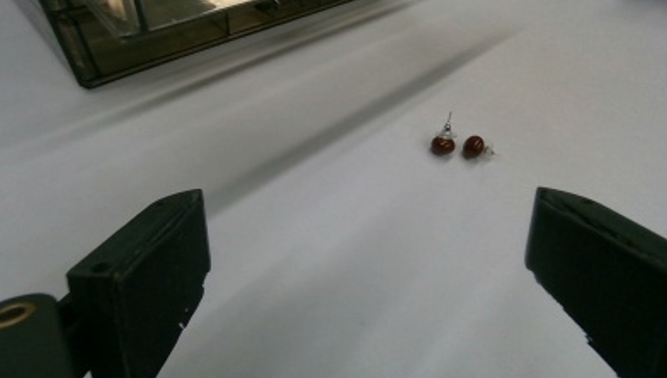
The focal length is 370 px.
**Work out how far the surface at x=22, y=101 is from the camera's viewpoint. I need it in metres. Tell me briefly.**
The surface at x=22, y=101 sits 0.17 metres from the camera.

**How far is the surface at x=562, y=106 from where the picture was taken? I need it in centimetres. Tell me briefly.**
The surface at x=562, y=106 sits 23 centimetres from the camera.

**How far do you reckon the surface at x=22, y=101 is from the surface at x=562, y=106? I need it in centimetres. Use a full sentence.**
The vector from the surface at x=22, y=101 to the surface at x=562, y=106 has a length of 29 centimetres.

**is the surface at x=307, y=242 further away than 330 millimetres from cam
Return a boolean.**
False

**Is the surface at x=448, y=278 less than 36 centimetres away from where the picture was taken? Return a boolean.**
True

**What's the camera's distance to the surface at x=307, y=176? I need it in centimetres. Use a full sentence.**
The z-distance from the camera to the surface at x=307, y=176 is 17 centimetres.

